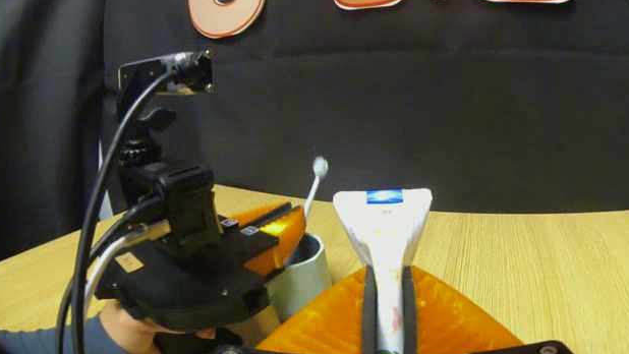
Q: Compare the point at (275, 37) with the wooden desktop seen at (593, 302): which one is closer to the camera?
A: The wooden desktop seen at (593, 302)
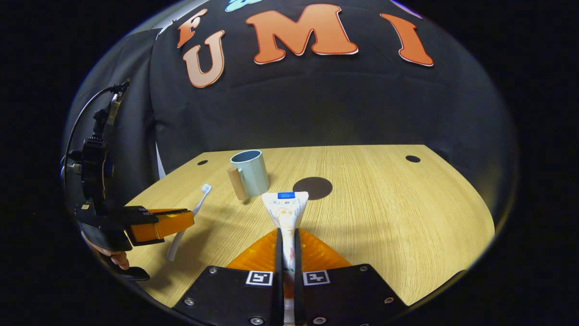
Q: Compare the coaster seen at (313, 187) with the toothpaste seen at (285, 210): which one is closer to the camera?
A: The toothpaste
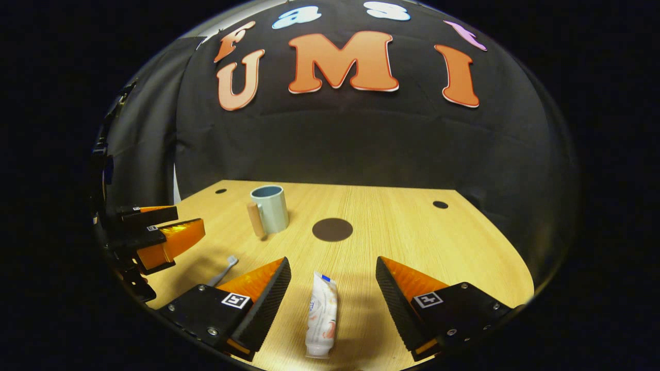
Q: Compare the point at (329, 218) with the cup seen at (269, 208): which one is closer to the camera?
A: The cup seen at (269, 208)
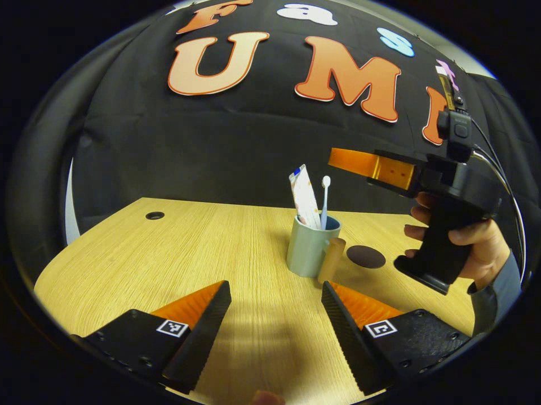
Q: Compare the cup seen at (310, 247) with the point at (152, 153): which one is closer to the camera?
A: The cup seen at (310, 247)
